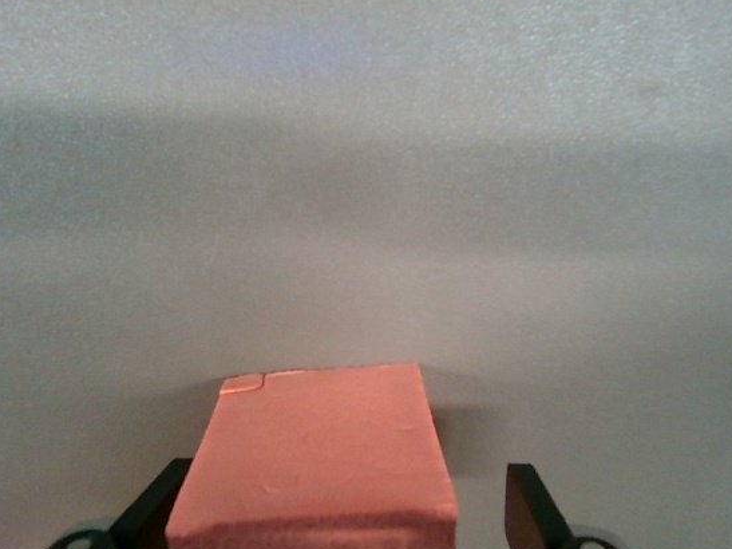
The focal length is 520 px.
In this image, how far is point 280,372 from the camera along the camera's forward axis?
15.7cm

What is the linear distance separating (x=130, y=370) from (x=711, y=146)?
179 millimetres

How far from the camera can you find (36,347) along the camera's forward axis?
0.496 ft

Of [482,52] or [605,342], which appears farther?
[605,342]

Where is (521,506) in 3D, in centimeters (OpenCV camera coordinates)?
(4.0, 6.0, 13.0)

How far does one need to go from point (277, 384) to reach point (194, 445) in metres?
0.038

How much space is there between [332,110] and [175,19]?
0.139 feet

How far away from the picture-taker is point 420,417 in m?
0.131

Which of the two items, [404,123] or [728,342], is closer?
[404,123]

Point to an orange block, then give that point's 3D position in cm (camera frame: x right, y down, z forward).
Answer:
(315, 484), at (-1.1, 4.5, 11.0)

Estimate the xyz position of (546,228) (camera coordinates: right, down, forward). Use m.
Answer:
(0.052, -0.013, 0.148)

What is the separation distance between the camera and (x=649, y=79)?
137mm

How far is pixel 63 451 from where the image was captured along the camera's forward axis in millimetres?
162

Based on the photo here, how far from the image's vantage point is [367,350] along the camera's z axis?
0.156m

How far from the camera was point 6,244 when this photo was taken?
142 mm

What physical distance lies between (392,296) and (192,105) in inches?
2.90

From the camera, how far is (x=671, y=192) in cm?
14.6
